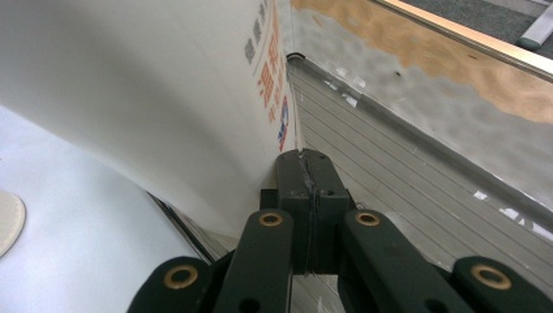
Q: the depth at the point at (300,90)?
Options: 11.0 cm | 22.6 cm
A: 22.6 cm
Q: the depth at the point at (134,270)?
Options: 7.9 cm | 17.7 cm | 11.8 cm
A: 17.7 cm
Q: the depth at the ribbed tray floor at (391,176)?
Options: 38.9 cm | 4.1 cm | 18.4 cm | 8.7 cm
A: 18.4 cm
Q: the depth at the point at (337,60)?
Options: 21.7 cm | 33.2 cm
A: 21.7 cm
